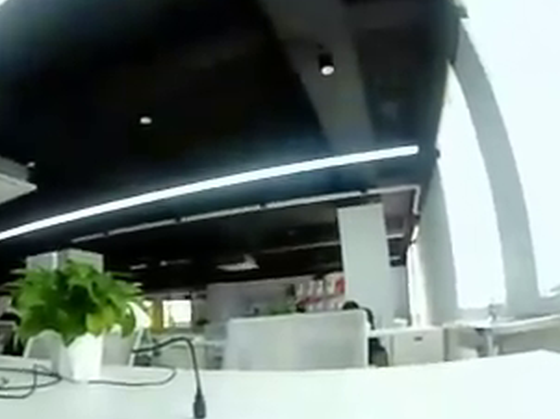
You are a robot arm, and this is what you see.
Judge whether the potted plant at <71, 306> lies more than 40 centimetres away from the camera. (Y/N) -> Y
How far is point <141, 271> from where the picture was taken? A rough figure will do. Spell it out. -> five hundred forty centimetres
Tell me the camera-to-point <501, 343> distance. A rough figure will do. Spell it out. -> one hundred forty-two centimetres
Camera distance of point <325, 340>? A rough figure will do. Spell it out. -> one hundred eleven centimetres
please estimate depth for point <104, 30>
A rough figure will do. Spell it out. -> two hundred thirty-three centimetres
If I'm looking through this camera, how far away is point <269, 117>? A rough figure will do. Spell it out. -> three hundred sixty centimetres
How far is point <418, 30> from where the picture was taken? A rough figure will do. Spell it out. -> two hundred sixty-nine centimetres
